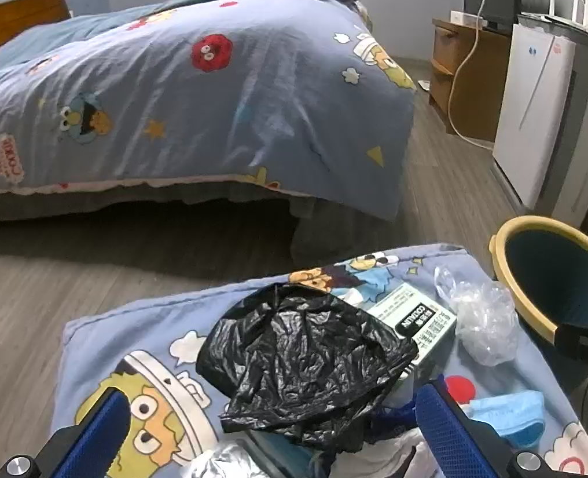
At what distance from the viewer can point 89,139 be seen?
26.55 inches

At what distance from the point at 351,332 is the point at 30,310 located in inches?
32.46

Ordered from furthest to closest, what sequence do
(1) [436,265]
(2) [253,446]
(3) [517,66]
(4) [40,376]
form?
(3) [517,66]
(4) [40,376]
(1) [436,265]
(2) [253,446]

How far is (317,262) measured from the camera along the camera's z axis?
2.543ft

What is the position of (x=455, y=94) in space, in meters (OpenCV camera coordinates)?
(0.677, -0.629, 1.313)

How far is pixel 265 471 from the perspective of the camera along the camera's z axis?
240 millimetres

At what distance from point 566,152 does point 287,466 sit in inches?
39.41

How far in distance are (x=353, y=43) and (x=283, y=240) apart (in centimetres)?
47.7

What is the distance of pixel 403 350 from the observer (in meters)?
0.221

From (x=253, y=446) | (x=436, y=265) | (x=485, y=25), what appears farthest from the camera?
(x=485, y=25)

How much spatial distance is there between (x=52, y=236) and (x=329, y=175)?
0.857m

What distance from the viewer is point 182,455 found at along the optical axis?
0.257 meters

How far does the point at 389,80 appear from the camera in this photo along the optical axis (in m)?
0.537

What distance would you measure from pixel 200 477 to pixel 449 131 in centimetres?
158.4

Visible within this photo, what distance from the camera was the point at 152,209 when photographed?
0.982m

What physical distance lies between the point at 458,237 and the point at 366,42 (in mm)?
542

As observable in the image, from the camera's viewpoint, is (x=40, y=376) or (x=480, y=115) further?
(x=480, y=115)

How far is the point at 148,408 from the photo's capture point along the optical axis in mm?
292

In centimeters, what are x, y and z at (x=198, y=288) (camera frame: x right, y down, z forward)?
(-20.4, 10.2, 73.6)

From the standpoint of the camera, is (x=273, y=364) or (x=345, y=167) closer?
(x=273, y=364)

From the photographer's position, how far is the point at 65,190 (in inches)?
29.63

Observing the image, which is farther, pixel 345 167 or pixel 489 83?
pixel 489 83

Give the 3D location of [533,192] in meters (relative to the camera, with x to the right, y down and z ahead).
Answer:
(0.689, -0.158, 0.858)
